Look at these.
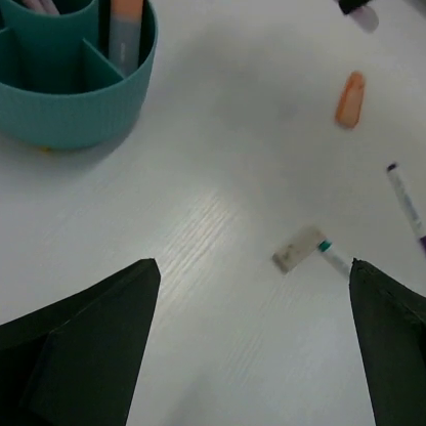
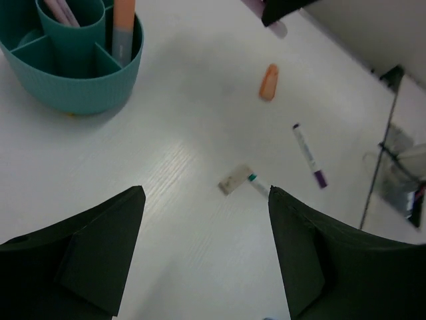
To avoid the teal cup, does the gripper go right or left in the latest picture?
right

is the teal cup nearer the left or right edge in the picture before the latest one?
left

